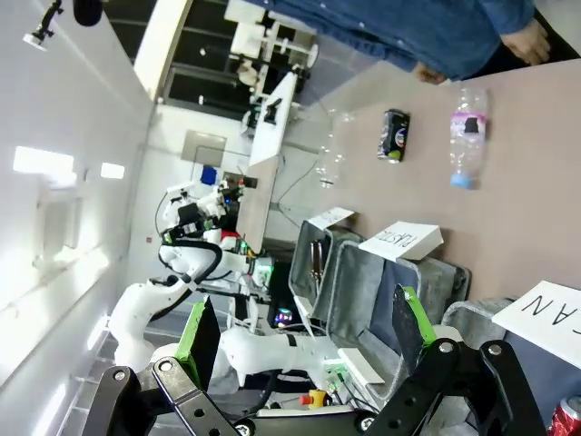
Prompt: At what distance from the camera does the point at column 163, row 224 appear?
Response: About 0.851 m.

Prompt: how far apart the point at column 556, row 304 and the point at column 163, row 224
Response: About 0.867 m.

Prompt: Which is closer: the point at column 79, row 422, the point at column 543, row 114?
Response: The point at column 543, row 114.

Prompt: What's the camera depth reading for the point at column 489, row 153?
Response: About 0.435 m.

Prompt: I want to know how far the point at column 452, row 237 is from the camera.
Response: About 0.493 m.

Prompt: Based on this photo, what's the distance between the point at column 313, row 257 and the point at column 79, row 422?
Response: About 3.390 m.

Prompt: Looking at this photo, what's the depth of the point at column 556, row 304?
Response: About 0.252 m.

